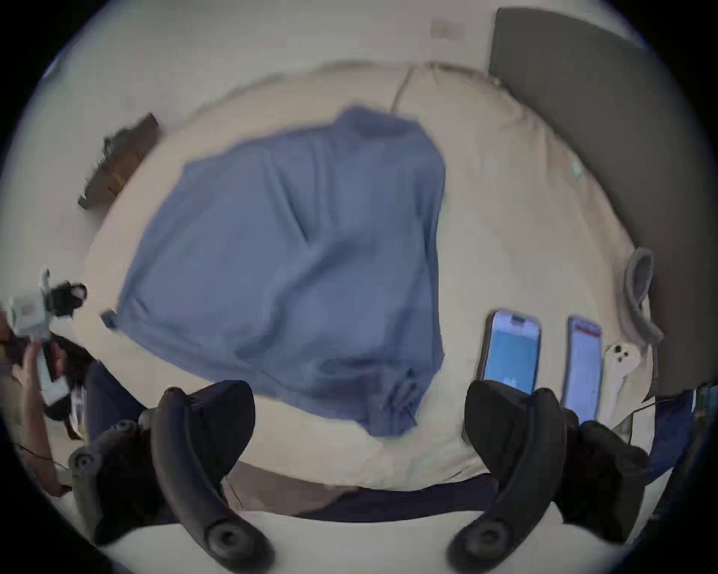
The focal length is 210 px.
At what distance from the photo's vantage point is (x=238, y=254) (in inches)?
10.97

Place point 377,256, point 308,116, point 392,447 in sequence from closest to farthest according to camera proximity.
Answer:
point 392,447 → point 377,256 → point 308,116

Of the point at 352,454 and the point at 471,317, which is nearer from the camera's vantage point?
the point at 352,454

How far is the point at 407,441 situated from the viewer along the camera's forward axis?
17.7cm

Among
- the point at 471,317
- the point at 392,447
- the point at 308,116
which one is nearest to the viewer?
the point at 392,447

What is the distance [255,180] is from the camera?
13.24 inches

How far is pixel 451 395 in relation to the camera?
0.189 metres

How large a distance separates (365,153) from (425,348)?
327 mm

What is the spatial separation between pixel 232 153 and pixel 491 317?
62.4 centimetres

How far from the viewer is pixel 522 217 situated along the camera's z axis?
254 millimetres

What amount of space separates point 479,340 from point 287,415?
0.226m

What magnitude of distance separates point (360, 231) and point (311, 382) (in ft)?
0.607

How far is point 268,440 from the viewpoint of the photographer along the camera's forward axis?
0.186m

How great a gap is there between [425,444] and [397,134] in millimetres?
488

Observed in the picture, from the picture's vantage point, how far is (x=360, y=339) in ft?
0.706

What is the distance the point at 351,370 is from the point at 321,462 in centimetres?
11.2

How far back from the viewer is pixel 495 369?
7.32 inches

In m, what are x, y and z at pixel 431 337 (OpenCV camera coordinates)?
(0.077, 0.052, 0.212)

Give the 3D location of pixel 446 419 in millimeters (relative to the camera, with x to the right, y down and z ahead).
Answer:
(90, 136, 180)

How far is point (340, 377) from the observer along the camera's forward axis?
208 mm

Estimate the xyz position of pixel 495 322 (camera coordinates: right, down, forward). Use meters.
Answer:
(0.152, 0.039, 0.204)

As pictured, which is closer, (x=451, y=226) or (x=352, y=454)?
(x=352, y=454)
